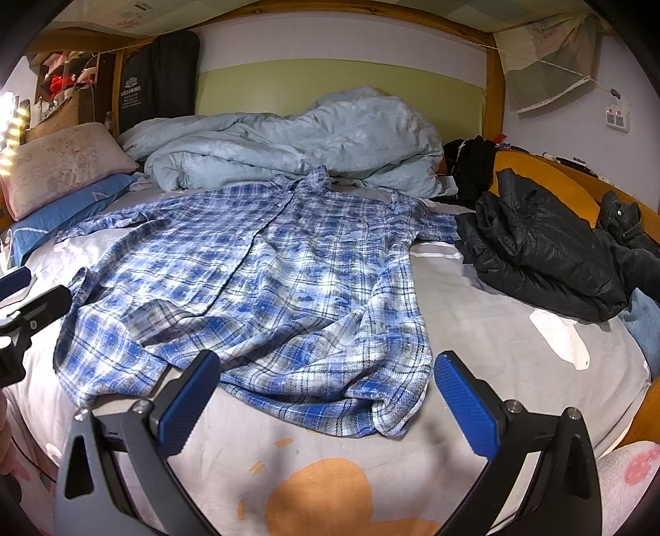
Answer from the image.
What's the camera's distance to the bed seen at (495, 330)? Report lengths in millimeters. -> It's about 233 mm away.
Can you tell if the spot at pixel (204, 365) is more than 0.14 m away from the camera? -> No
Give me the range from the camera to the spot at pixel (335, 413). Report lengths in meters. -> That's 0.161 m.
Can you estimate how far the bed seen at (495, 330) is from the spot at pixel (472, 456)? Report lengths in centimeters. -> Approximately 14.7 cm.
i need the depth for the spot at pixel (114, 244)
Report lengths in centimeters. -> About 32.9 cm.
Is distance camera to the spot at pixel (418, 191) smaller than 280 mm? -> No
